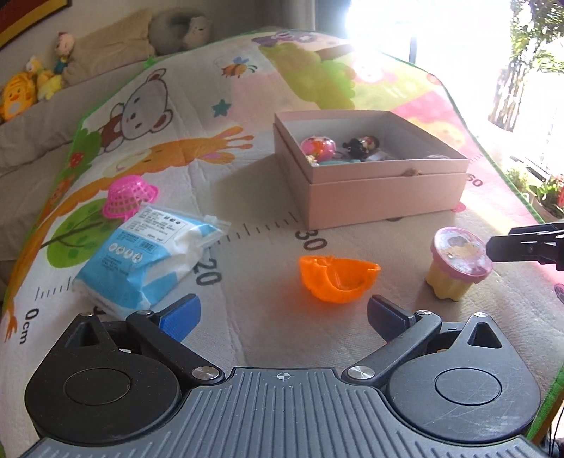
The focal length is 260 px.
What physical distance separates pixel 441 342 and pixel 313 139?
326 millimetres

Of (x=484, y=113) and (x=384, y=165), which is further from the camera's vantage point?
(x=484, y=113)

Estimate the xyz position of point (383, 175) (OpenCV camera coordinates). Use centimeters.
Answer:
(9.6, -5.5, 23.5)

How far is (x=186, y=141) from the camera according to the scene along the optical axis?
510mm

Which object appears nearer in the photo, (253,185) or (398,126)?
(253,185)

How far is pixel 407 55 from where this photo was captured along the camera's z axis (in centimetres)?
218.0

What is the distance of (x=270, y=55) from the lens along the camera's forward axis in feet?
1.73

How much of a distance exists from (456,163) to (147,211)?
1.054 feet

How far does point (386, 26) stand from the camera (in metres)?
2.29

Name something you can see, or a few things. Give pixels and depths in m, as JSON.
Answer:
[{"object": "pink basket", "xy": [129, 195], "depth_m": 0.284}, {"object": "orange cup", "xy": [337, 280], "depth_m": 0.189}, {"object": "open pink box", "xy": [384, 186], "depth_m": 0.240}, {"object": "play mat", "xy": [247, 176], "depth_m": 0.354}]

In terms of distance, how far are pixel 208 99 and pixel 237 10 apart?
3.094 feet

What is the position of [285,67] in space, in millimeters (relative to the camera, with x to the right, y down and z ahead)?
(7, -378, 520)

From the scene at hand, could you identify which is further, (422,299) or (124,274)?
(422,299)

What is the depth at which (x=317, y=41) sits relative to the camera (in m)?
0.53

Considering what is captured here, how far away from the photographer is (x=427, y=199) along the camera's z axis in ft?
0.86

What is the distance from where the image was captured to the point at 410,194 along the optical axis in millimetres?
253

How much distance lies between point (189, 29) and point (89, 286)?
1.32m

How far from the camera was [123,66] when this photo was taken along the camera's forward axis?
0.86m
